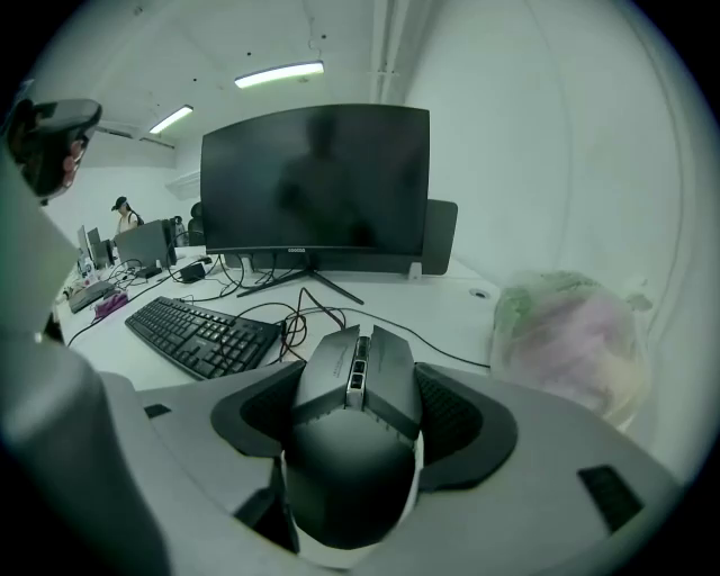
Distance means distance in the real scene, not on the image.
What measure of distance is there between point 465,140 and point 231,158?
107.6 cm

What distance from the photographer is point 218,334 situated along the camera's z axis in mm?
229

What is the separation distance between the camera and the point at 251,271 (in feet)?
1.798

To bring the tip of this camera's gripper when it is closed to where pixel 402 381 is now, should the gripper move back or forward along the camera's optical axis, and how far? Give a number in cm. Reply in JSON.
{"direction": "back", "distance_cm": 2.2}

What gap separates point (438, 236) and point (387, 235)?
0.682 feet

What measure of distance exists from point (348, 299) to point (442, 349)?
23.6 cm

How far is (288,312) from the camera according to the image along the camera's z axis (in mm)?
351

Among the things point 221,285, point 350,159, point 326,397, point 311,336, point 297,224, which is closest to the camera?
point 326,397

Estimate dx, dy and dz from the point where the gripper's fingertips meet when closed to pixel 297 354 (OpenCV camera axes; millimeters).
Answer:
(-87, 55, 133)

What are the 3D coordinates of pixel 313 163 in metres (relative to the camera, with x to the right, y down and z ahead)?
(-0.102, -0.270, 0.328)

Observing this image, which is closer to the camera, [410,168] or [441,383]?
[441,383]

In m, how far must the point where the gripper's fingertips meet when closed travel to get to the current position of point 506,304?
0.270

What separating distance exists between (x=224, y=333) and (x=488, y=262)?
867mm

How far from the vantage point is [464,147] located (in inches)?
27.45

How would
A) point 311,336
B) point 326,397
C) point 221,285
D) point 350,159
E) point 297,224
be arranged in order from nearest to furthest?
point 326,397 < point 311,336 < point 350,159 < point 297,224 < point 221,285

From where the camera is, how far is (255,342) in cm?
22.7

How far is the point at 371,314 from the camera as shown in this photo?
358 millimetres

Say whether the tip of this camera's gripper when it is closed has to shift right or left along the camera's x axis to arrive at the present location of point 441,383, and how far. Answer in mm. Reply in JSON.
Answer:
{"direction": "right", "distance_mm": 48}

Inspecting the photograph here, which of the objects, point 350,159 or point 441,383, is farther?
point 350,159

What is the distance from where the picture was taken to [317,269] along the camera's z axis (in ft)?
1.829

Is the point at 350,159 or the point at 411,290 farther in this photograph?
the point at 411,290

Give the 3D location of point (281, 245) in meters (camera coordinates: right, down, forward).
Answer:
(-0.196, -0.098, 0.405)

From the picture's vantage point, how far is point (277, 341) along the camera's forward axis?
0.263 m

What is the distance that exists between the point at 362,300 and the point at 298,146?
1.274 ft

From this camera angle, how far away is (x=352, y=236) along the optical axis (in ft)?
1.292

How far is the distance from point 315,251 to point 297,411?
377mm

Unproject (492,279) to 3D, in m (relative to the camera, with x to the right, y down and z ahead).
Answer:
(0.532, -0.019, 0.579)
